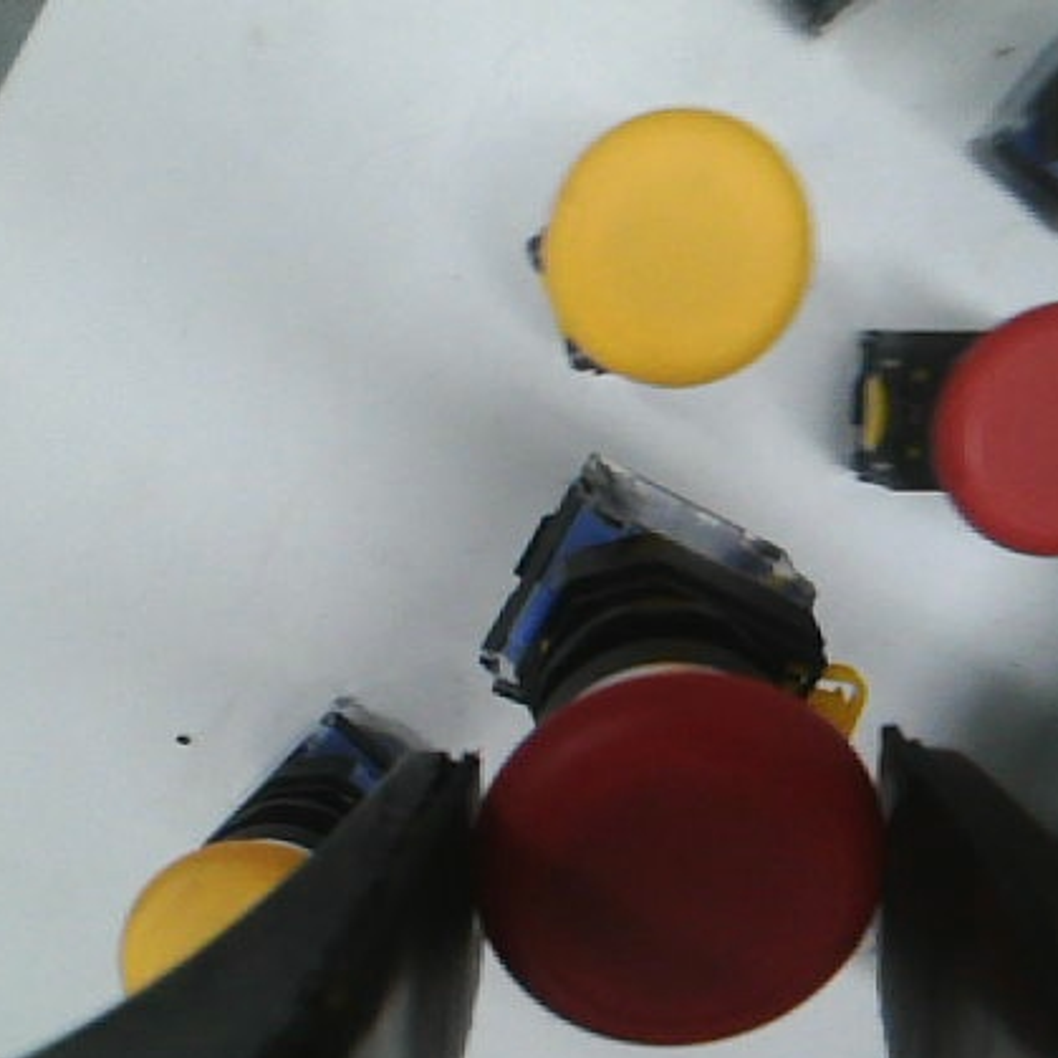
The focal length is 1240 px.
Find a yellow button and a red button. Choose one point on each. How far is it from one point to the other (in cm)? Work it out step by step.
Yellow button: at (680, 228), depth ≈ 17.2 cm
Red button: at (680, 839), depth ≈ 11.3 cm
Offset across the image ≈ 7.1 cm
Depth offset = 17.2 - 11.3 = 5.9 cm
Straight-line distance = √(offset across the image² + depth offset²) = √(7.1² + 5.9²) = 9.2 cm
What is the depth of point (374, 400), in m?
0.248
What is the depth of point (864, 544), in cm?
26.1
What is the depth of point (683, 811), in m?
0.113
